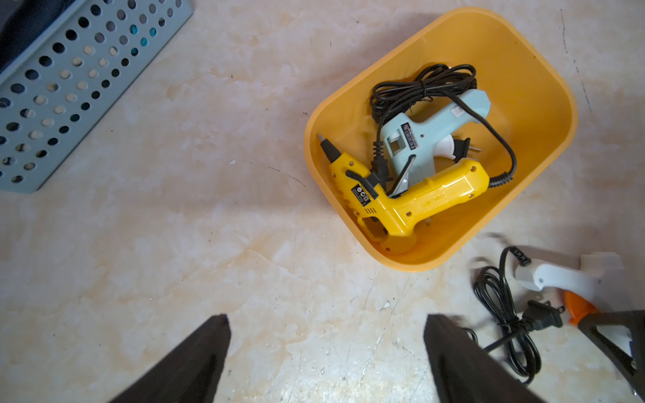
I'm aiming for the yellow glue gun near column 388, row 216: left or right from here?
Right, no doubt.
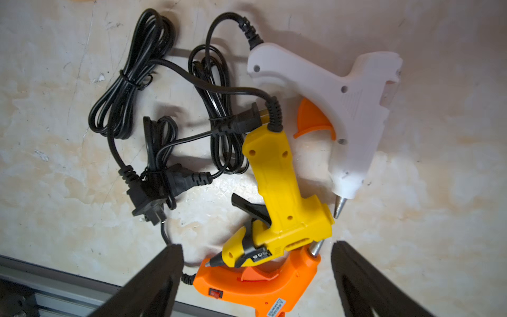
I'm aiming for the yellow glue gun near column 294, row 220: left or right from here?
Right, no doubt.
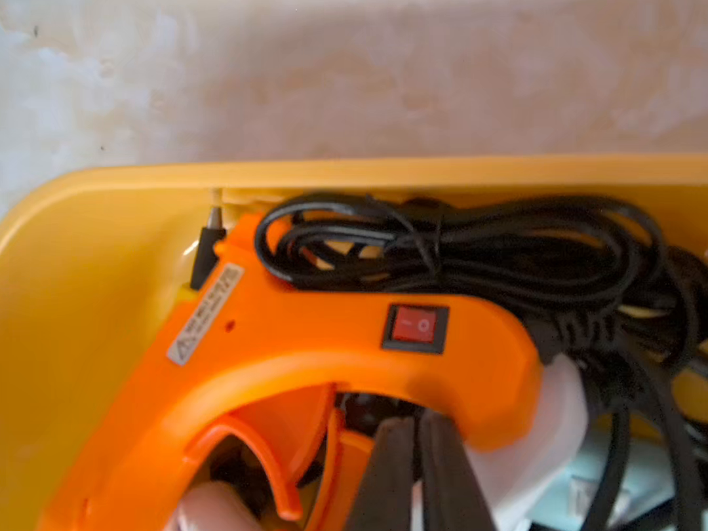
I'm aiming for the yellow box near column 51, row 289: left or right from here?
Left, no doubt.
